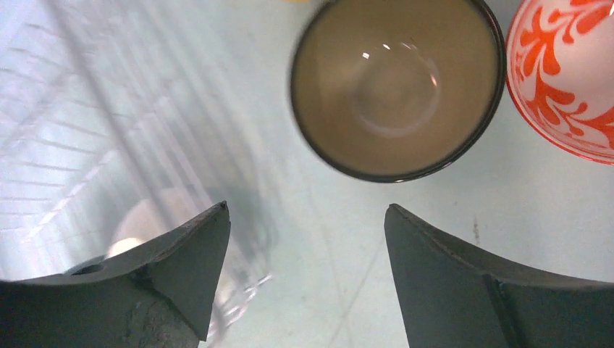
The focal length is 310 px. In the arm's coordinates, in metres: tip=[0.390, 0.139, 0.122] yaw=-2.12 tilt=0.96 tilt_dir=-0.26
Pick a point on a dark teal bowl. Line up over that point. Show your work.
Dark teal bowl: at (397, 87)
Going straight down, the gripper lands at: (359, 196)
Offset right in the picture ≈ 0.032 m
Offset up in the picture ≈ 0.080 m
Picture right, in the arm's axes = (cos(yaw), sin(yaw)) = (cos(-2.12), sin(-2.12)) = (-0.522, -0.853)
Picture up, in the arm's axes = (-sin(yaw), cos(yaw)) = (0.853, -0.522)
Move = offset right · picture right + offset up · picture up = 0.032 · (-0.522, -0.853) + 0.080 · (0.853, -0.522) = (0.052, -0.069) m
Goal = tip + move = (0.390, 0.139) + (0.052, -0.069) = (0.442, 0.070) m
Distance to move = √(0.052² + (-0.069)²) = 0.086 m
Lined up before the move (within 0.02 m)? 0.086 ≥ 0.02, so no
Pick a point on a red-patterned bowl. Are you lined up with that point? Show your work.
Red-patterned bowl: at (565, 80)
Going straight down, the gripper lands at: (359, 196)
Offset right in the picture ≈ 0.134 m
Offset up in the picture ≈ 0.076 m
Picture right, in the arm's axes = (cos(yaw), sin(yaw)) = (cos(-2.12), sin(-2.12)) = (-0.522, -0.853)
Picture up, in the arm's axes = (-sin(yaw), cos(yaw)) = (0.853, -0.522)
Move = offset right · picture right + offset up · picture up = 0.134 · (-0.522, -0.853) + 0.076 · (0.853, -0.522) = (-0.005, -0.154) m
Goal = tip + move = (0.390, 0.139) + (-0.005, -0.154) = (0.385, -0.015) m
Distance to move = √((-0.005)² + (-0.154)²) = 0.154 m
Lined up (within 0.02 m)? 0.154 ≥ 0.02, so no
